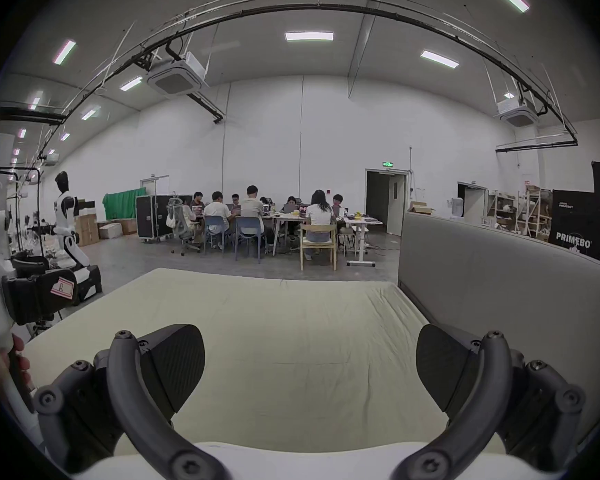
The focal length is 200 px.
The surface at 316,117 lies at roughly 5.38 m from the camera.
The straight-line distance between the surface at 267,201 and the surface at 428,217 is 4.34 m.
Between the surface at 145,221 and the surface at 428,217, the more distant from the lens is the surface at 145,221.
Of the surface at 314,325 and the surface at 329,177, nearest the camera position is the surface at 314,325.
